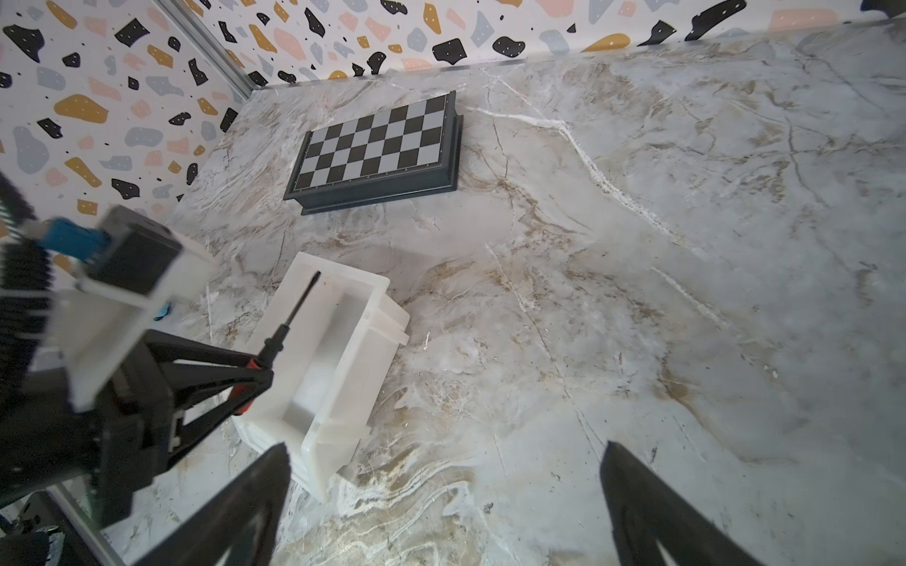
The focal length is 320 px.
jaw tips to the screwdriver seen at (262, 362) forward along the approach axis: 5.4 in
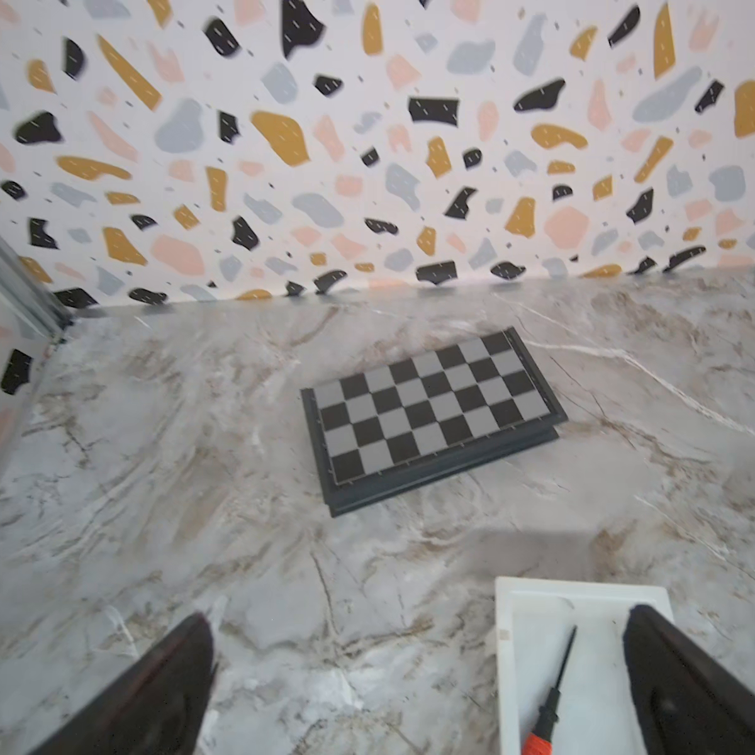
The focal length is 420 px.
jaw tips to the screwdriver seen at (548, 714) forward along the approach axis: 4.6 in
